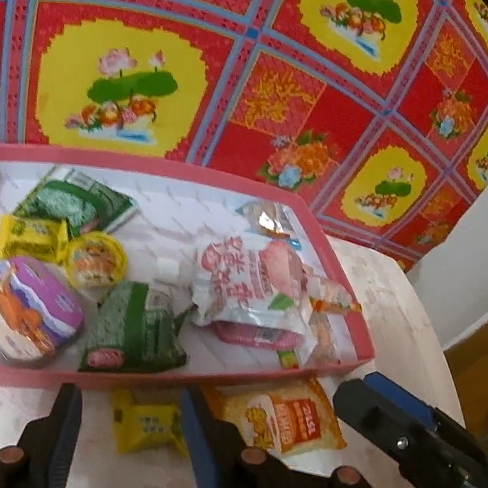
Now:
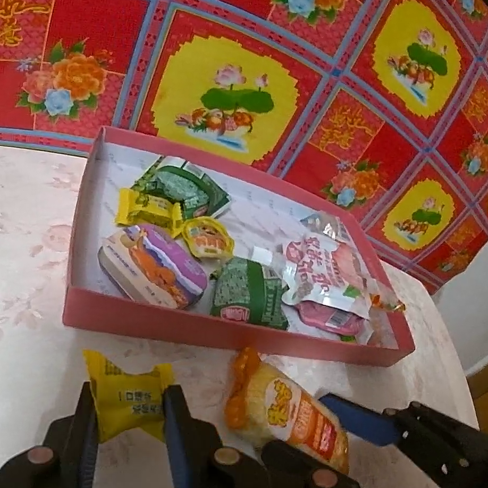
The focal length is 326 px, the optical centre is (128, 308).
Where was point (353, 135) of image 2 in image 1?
[287, 105]
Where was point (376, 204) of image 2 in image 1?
[328, 180]
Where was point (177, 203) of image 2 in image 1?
[63, 221]
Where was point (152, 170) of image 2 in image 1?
[39, 186]
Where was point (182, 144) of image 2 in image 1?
[77, 148]
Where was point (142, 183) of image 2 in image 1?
[25, 205]
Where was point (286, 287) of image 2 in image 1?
[192, 307]
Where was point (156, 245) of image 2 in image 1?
[25, 282]
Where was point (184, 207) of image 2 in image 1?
[69, 225]
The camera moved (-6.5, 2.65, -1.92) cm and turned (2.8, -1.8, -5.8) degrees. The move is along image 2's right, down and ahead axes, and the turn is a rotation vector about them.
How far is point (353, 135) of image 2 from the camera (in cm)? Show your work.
Same point in image 1: (287, 105)
Lens distortion: too large to triangulate
Depth by eye ~ 21.8 cm
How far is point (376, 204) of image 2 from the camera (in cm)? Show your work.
Same point in image 1: (328, 180)
Lens distortion: too large to triangulate
Depth by eye ~ 27.7 cm
